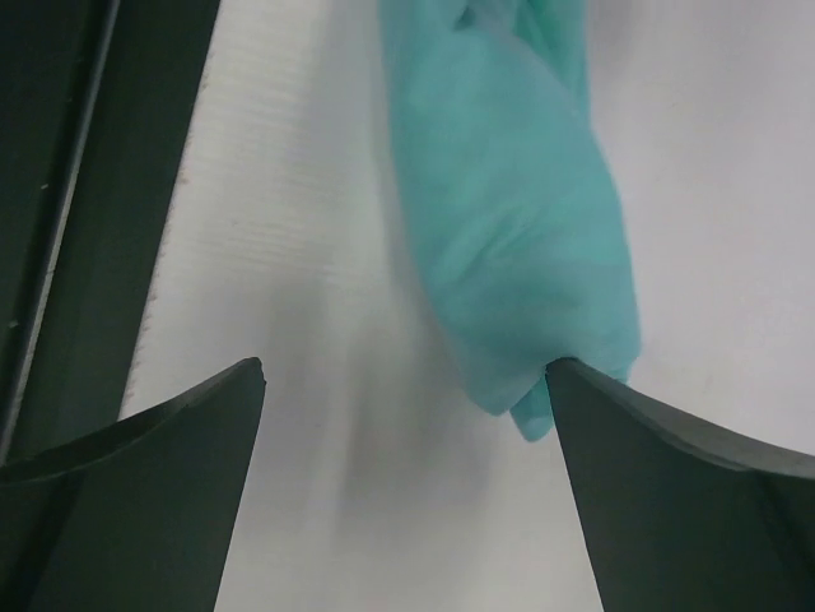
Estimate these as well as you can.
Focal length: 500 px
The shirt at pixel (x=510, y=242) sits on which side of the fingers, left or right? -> right
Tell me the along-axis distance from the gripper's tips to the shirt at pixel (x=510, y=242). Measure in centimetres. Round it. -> 4
